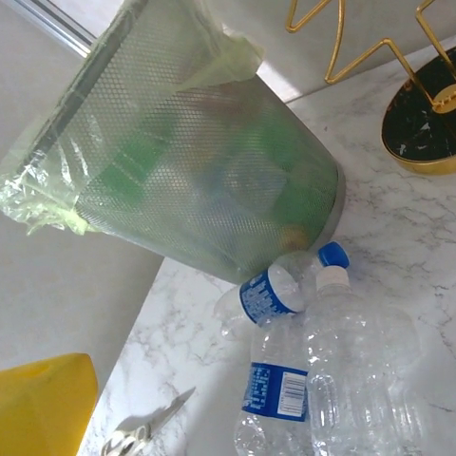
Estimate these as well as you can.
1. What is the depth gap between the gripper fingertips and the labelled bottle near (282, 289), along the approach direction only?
9.6in
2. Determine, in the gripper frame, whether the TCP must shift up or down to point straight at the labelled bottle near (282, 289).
down
